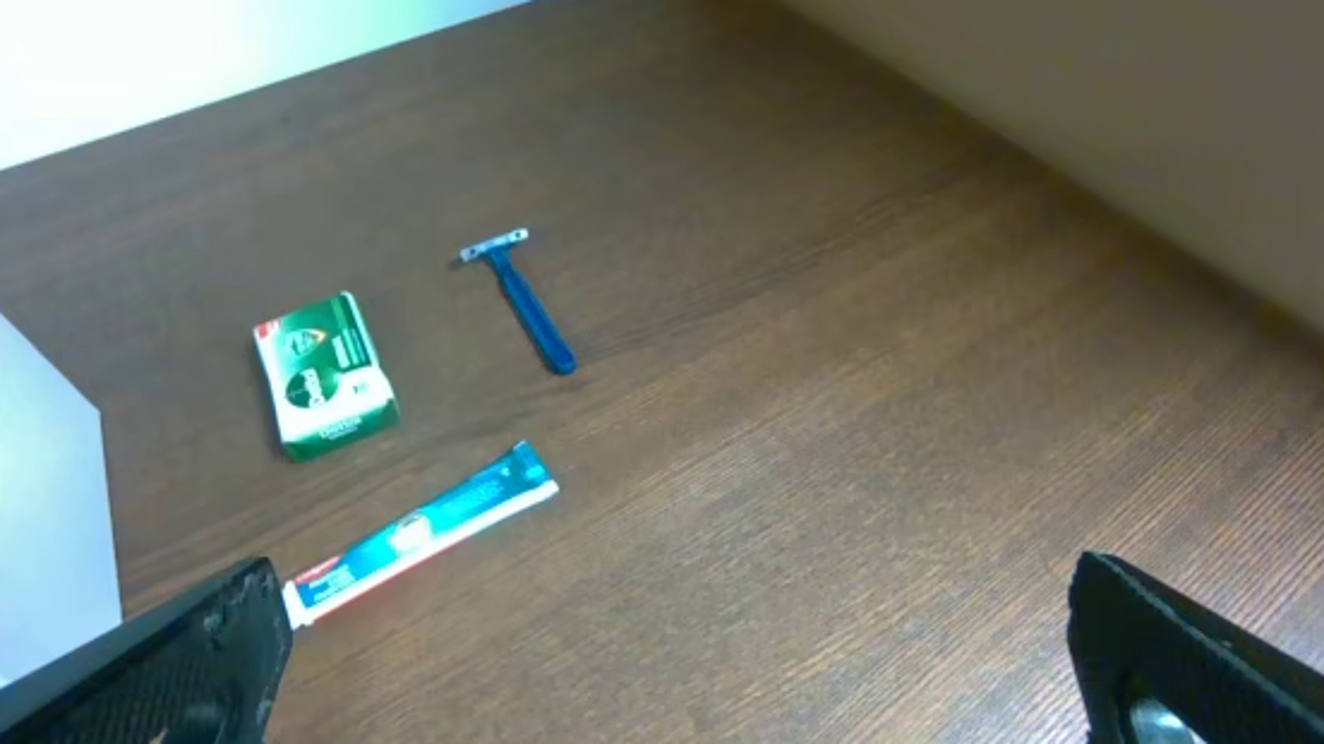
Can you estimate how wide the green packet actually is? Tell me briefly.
Close to 5.5 cm.

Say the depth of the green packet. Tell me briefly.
Depth: 40.2 cm.

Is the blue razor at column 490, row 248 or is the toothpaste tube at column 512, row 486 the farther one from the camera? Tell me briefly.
Looks like the blue razor.

